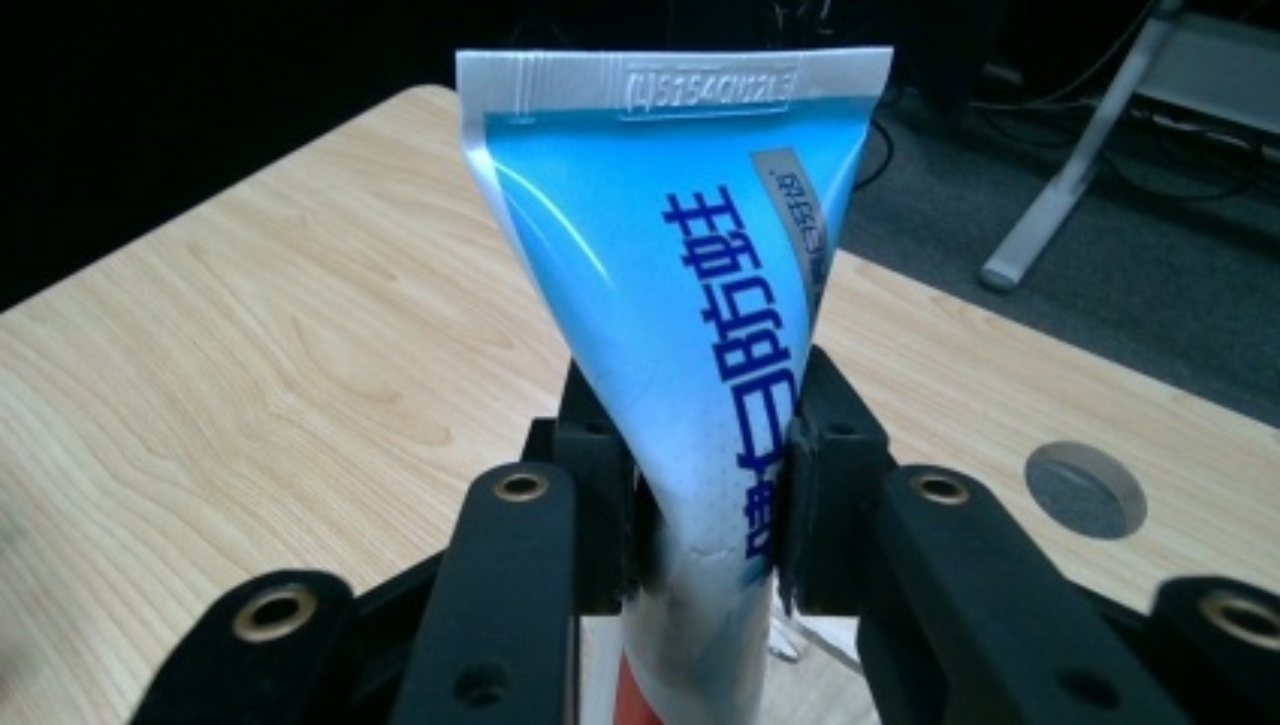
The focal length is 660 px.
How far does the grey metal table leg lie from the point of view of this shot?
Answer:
133.6 centimetres
